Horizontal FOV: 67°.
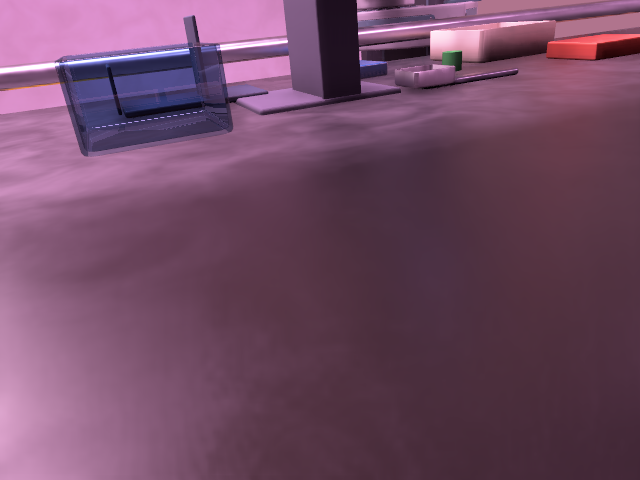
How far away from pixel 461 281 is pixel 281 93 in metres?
0.442

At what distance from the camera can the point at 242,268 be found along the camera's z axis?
0.180 metres

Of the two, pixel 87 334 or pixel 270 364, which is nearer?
pixel 270 364

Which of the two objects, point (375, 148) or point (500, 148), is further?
point (375, 148)

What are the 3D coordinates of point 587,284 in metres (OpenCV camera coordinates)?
(0.084, 0.014, 0.150)

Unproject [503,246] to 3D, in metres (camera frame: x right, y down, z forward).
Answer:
(0.068, 0.002, 0.178)

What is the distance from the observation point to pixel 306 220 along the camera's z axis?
0.217 metres

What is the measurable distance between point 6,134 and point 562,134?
51.7 centimetres

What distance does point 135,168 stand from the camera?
0.326m

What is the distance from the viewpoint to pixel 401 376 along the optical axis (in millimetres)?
120

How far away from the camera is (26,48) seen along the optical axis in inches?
181.73

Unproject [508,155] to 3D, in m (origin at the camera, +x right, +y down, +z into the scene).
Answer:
(0.110, -0.049, 0.279)

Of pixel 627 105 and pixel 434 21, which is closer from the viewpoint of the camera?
pixel 627 105

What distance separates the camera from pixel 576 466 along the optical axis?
0.093m

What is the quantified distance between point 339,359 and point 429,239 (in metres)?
0.078

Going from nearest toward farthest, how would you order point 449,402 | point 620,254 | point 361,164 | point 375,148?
1. point 449,402
2. point 620,254
3. point 361,164
4. point 375,148

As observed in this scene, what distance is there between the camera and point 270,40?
72.4 cm

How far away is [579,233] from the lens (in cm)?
18.2

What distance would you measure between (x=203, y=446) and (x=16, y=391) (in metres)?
0.060

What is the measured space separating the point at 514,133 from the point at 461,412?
0.261 m

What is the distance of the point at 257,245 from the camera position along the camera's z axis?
19.7 centimetres

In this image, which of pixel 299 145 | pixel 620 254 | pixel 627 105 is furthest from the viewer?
pixel 627 105

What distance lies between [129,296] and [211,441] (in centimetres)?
7.9
